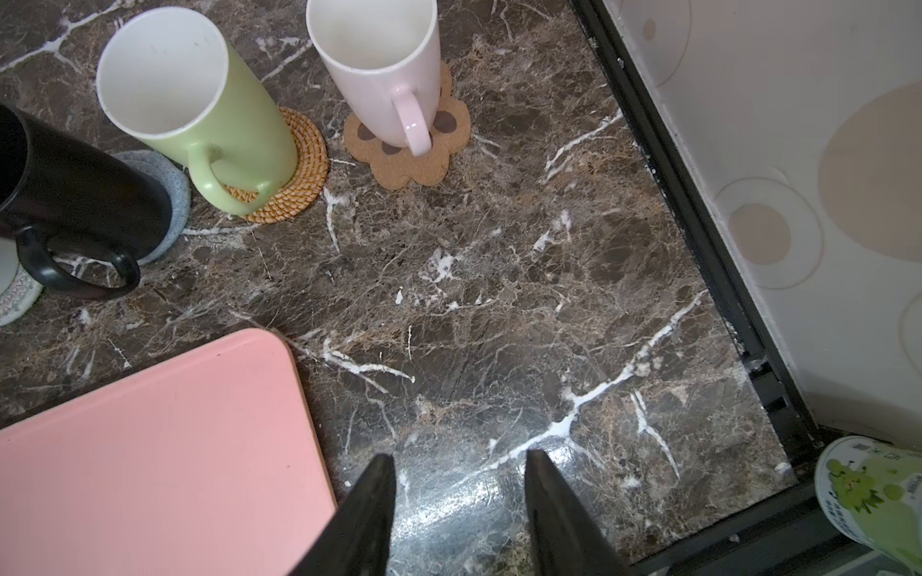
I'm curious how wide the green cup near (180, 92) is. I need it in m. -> Around 0.074 m across.
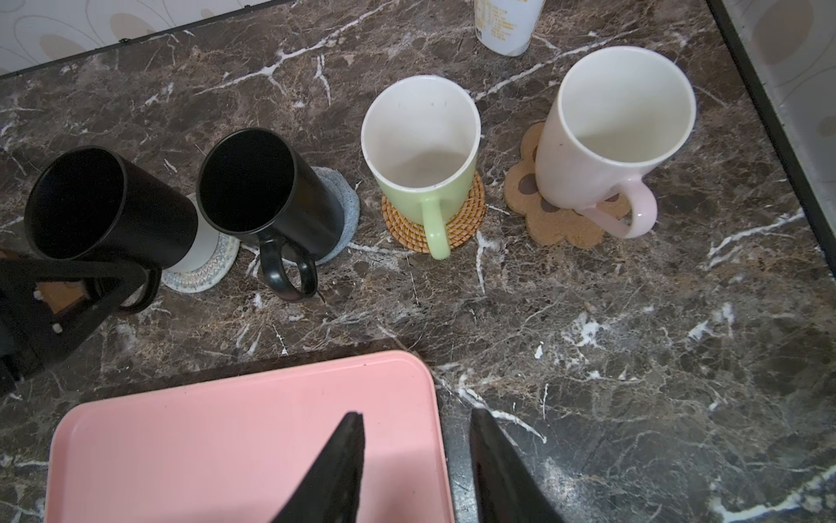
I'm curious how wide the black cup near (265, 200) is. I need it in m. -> Around 0.071 m across.
